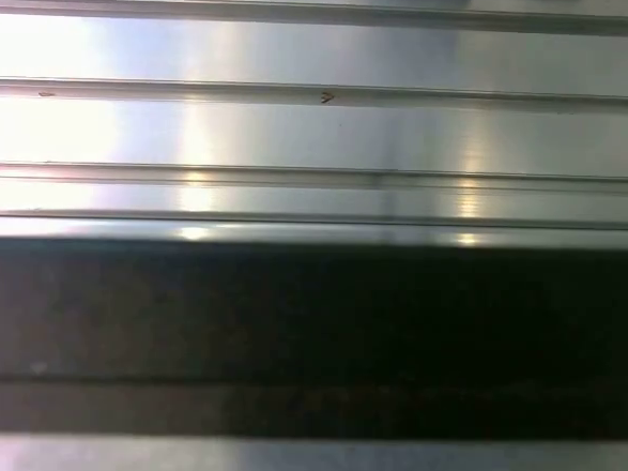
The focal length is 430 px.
**Question:** how far apart the surface at x=602, y=128 and the surface at x=86, y=117
(in centimetres)
**Answer:** 25.4

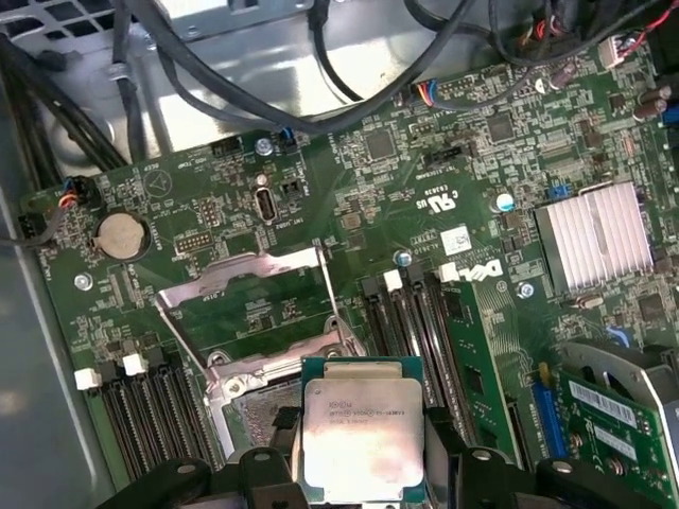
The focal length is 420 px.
**Question:** how far apart the surface at x=187, y=225 and the surface at x=223, y=175
(in centimetres)
**Answer:** 2.8

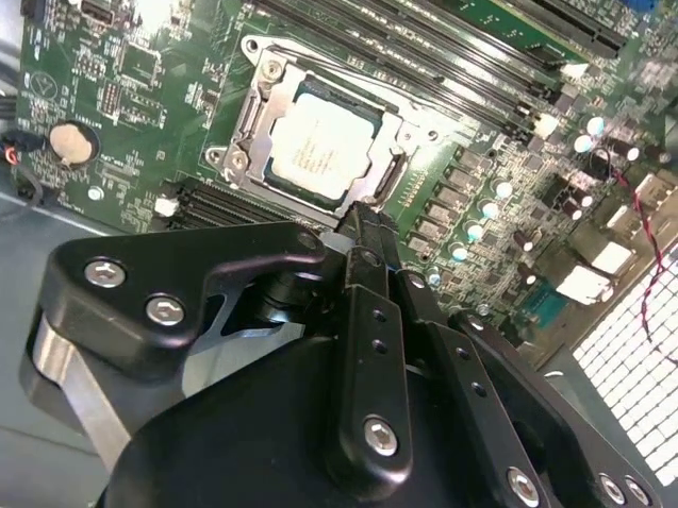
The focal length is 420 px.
**Question:** how far apart the surface at x=634, y=466 and the surface at x=118, y=14
(in centimetres)
**Answer:** 29.1

